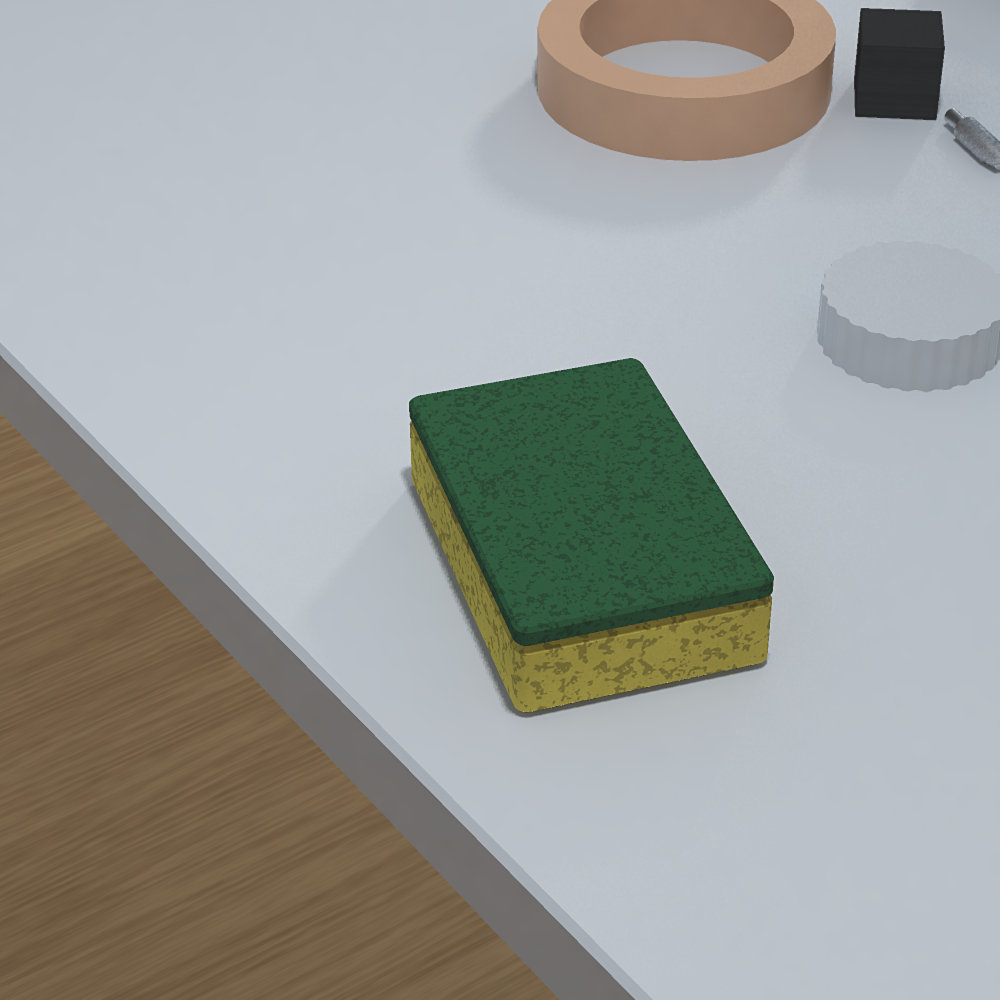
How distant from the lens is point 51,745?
5.468 ft

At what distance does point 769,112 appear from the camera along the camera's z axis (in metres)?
0.805

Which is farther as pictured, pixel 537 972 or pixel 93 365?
pixel 93 365

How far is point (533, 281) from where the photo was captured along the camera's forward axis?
0.748m

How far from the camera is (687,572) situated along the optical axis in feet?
1.926

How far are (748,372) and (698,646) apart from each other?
14.1cm

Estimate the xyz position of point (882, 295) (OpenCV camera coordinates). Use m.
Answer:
(0.115, -0.061, 0.707)

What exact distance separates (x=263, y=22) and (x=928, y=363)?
32.8 centimetres

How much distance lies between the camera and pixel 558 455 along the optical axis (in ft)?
2.054

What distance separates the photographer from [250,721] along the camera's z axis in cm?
168.5

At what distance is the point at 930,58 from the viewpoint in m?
0.815

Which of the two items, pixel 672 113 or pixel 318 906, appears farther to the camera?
pixel 318 906

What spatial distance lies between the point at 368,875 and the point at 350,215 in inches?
33.74

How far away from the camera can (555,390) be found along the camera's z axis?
0.650 meters

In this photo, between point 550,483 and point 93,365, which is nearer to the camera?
point 550,483

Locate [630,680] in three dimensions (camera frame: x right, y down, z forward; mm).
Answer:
(33, 45, 590)

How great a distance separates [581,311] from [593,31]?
0.168 meters
